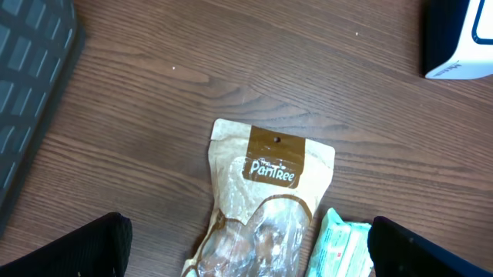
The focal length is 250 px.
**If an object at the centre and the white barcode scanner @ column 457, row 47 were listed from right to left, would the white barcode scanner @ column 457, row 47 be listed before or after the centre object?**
Before.

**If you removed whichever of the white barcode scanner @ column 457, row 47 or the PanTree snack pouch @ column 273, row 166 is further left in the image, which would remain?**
The white barcode scanner.

